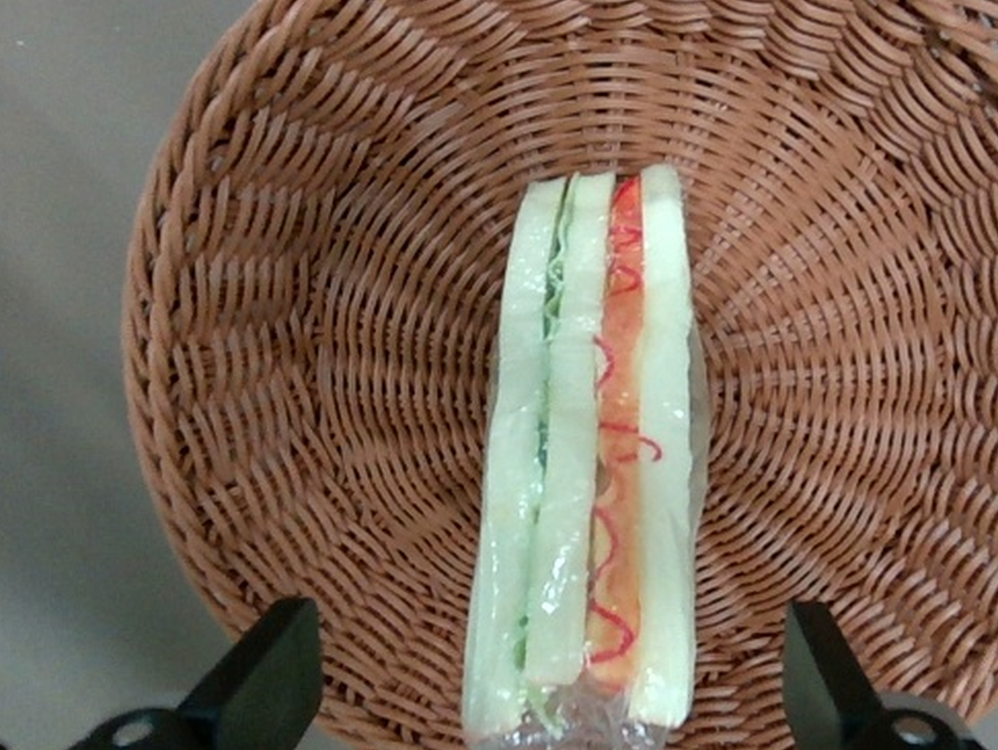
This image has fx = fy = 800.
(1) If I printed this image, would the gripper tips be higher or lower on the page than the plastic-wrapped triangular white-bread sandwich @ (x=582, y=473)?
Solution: lower
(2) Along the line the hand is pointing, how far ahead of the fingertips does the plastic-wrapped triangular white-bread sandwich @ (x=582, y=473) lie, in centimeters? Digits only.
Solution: 2.8
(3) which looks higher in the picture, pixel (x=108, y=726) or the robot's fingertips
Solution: the robot's fingertips
